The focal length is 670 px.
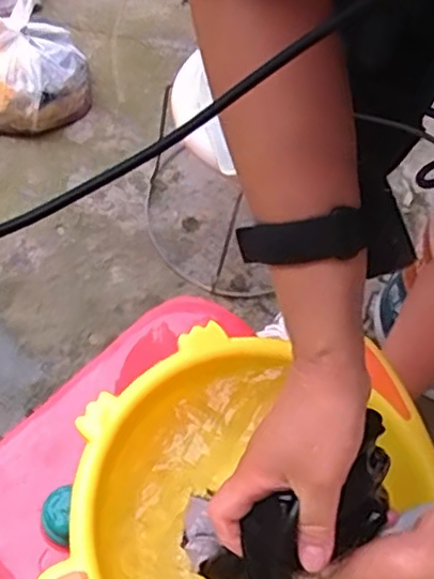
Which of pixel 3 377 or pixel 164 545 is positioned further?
pixel 3 377

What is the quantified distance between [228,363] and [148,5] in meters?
1.143

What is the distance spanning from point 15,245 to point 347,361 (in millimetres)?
883

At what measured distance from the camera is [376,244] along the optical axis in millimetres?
396

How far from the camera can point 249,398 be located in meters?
0.528

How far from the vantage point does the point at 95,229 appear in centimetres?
119.2

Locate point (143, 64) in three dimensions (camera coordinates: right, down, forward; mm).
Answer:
(-151, -462, 1371)

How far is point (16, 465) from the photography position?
20.80 inches

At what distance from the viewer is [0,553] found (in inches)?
19.95

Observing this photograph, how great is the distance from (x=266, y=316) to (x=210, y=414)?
613mm

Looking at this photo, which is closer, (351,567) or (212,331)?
(351,567)

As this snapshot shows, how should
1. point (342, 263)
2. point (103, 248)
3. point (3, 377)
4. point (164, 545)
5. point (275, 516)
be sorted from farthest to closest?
point (103, 248), point (3, 377), point (164, 545), point (275, 516), point (342, 263)

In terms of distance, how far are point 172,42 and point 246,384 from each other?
1071 mm

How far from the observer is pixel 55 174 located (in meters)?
1.222

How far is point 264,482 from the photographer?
1.286ft

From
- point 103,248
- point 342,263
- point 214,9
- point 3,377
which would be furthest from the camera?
point 103,248

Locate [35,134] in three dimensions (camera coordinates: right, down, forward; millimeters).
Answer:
(-343, -294, 1244)

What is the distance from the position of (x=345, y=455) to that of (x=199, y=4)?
247 millimetres

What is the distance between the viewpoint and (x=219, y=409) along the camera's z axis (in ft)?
1.714

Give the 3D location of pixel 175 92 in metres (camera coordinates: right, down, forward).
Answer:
(-0.059, -0.278, 0.945)

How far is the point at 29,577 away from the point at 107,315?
0.647 meters

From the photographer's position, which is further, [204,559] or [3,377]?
[3,377]

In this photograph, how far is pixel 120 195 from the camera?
1217 millimetres
